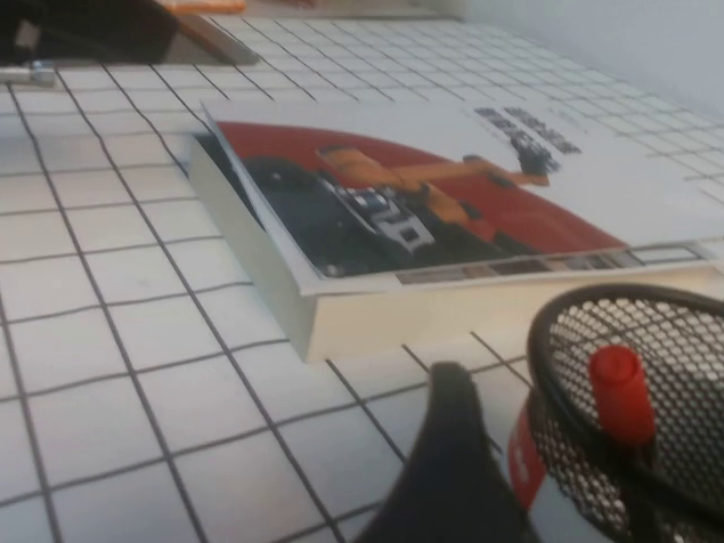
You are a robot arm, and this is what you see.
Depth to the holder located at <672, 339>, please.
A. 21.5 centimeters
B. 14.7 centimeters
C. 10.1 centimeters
A
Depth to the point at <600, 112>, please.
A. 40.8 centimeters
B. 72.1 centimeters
B
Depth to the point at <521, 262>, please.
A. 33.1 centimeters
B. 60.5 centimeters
A
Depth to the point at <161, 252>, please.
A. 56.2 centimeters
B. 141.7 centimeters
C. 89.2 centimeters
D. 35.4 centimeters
D
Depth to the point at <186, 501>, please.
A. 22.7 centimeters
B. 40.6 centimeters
A
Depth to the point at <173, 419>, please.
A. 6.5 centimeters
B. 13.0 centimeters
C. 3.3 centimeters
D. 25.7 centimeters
D
